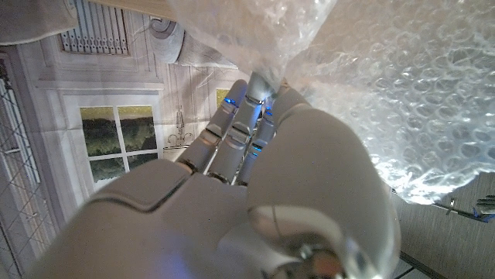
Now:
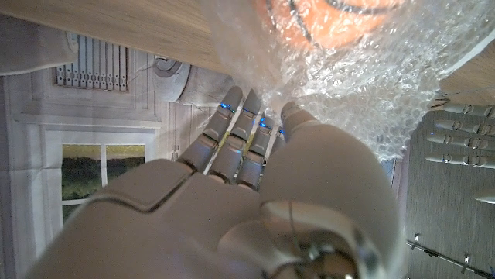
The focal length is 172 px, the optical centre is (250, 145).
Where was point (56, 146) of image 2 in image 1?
[74, 109]
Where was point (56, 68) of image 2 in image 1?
[61, 35]
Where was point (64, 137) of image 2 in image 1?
[80, 101]
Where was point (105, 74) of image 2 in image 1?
[106, 39]
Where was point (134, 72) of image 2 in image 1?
[132, 35]
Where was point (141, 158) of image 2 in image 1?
[150, 118]
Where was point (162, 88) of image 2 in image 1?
[160, 50]
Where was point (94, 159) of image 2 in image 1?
[109, 119]
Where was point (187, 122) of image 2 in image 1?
[187, 82]
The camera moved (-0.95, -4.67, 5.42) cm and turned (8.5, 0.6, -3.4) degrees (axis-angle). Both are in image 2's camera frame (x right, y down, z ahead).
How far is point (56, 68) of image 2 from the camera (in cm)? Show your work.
In image 1: (61, 35)
Lens distortion: small, but non-square pixels can throw off triangulation
Estimated depth ≈ 37.3 cm
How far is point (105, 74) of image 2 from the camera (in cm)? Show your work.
In image 1: (106, 39)
Lens distortion: small, but non-square pixels can throw off triangulation
Estimated depth ≈ 40.8 cm
